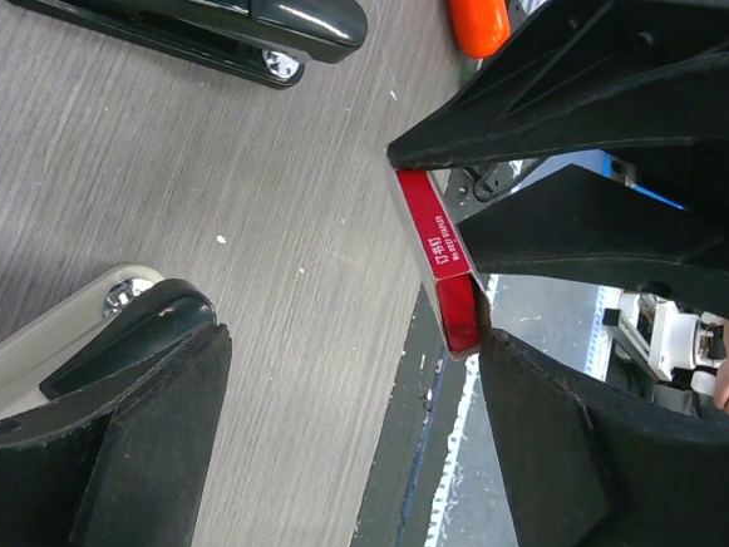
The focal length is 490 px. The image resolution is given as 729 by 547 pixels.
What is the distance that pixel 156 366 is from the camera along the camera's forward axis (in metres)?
0.103

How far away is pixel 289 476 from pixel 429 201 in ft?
0.773

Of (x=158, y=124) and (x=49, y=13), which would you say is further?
(x=158, y=124)

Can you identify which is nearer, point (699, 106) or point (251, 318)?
point (699, 106)

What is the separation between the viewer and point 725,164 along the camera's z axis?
144 millimetres

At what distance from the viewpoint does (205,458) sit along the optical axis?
12.3cm

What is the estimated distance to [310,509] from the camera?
13.22 inches

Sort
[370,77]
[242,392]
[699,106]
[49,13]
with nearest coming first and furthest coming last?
[699,106], [49,13], [242,392], [370,77]

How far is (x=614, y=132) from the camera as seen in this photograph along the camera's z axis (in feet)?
0.425

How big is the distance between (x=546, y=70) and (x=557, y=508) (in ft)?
0.398

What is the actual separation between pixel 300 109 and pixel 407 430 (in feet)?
0.882

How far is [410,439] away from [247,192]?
25.6 cm

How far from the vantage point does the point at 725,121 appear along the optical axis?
0.371 feet

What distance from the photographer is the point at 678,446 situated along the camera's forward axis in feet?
0.187

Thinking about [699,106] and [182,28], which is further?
[182,28]

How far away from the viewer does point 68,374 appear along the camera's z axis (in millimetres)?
166

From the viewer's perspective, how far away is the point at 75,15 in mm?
205

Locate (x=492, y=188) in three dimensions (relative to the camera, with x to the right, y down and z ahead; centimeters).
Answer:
(12.6, -8.3, 48.4)

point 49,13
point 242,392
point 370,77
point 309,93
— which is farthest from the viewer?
point 370,77

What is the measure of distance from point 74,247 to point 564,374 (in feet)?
0.681

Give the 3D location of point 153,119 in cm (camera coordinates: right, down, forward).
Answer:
(-10.3, -7.5, 23.9)

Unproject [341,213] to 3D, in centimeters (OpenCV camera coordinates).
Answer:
(-1.6, -4.1, 34.1)

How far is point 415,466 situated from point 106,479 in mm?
386
